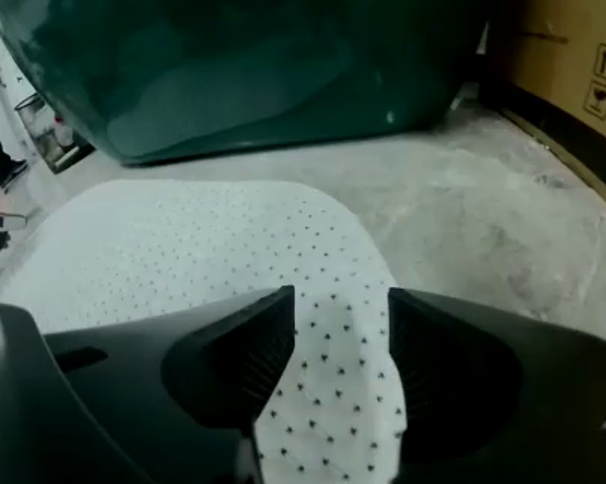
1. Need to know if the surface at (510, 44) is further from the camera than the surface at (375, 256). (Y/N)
Y.
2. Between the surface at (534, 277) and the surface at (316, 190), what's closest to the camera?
surface at (534, 277)
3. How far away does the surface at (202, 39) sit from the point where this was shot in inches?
8.3
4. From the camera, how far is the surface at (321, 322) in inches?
6.8
